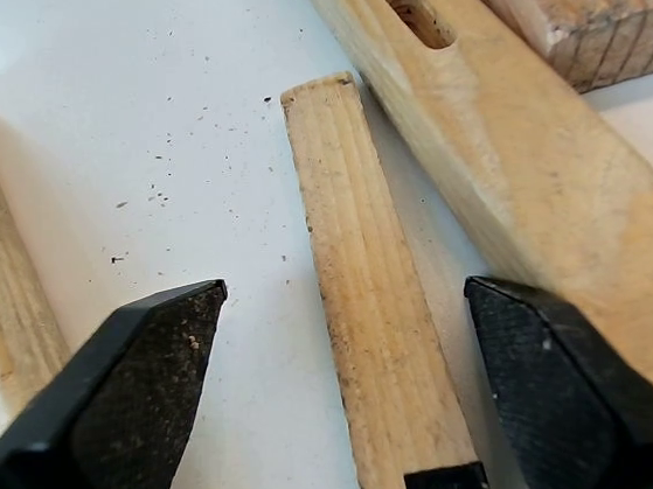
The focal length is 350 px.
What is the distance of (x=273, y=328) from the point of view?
95 mm

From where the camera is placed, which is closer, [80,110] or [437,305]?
[437,305]

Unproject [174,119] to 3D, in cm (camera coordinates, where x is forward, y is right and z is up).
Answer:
(13.6, -5.6, 4.6)

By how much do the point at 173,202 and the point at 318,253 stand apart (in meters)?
0.056

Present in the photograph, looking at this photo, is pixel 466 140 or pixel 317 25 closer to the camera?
pixel 466 140

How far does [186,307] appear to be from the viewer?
0.257ft

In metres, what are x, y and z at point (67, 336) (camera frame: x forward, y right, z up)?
(0.105, -0.076, -0.027)

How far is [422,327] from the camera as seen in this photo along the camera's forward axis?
82mm

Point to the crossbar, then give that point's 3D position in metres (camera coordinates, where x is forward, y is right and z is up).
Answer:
(366, 313), at (0.086, 0.010, -0.017)

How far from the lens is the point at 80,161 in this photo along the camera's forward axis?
13.5 cm

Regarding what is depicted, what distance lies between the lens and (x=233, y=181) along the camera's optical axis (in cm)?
11.8

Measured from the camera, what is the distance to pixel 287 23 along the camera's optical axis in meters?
0.143

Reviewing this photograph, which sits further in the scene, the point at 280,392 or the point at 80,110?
the point at 80,110

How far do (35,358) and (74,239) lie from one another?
1.53 inches

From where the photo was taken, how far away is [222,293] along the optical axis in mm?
101

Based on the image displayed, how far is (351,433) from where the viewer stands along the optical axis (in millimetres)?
76

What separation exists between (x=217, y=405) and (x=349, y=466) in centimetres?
3.7

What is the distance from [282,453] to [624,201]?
9.5cm
